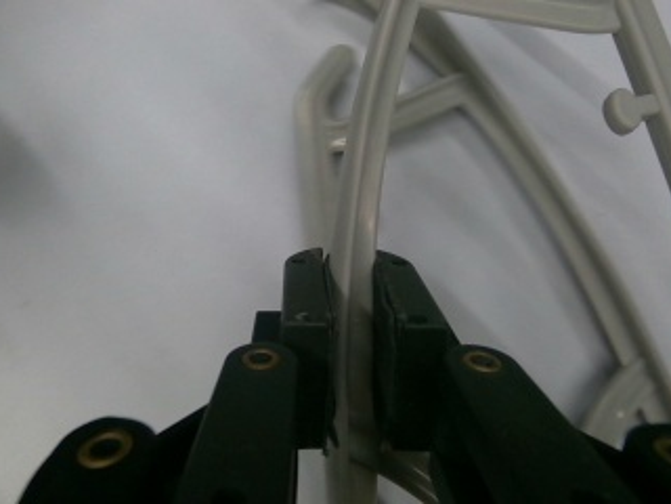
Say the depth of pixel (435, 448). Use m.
0.075 m
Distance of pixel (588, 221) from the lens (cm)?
16.1 cm
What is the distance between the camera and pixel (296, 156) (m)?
0.156 m
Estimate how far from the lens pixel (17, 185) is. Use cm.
14.3 cm
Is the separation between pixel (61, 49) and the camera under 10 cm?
no
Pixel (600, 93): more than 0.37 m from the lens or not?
no
